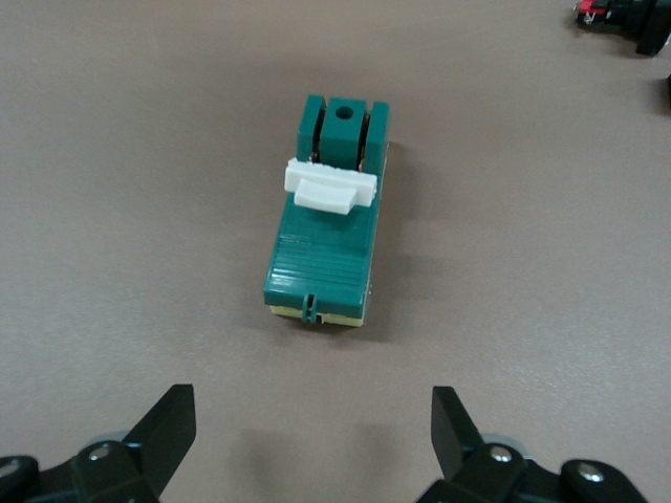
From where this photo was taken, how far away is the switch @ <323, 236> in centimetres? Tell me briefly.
Approximately 18.3 cm.

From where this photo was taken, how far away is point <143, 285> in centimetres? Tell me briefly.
Approximately 20.7 cm.

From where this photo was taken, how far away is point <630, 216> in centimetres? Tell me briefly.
Approximately 22.1 cm.

